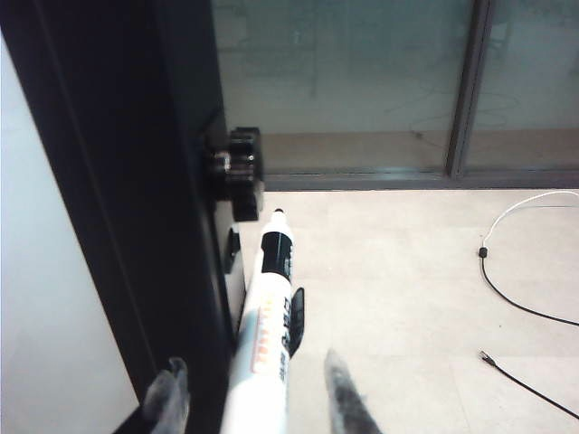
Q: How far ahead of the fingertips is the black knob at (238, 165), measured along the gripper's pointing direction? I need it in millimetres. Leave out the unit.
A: 22
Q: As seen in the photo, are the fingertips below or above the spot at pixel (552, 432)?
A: above
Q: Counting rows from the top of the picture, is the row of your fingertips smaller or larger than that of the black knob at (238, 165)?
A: larger
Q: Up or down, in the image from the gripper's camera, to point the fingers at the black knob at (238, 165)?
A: up
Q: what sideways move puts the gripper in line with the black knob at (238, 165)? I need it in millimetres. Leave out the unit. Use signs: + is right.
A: -4
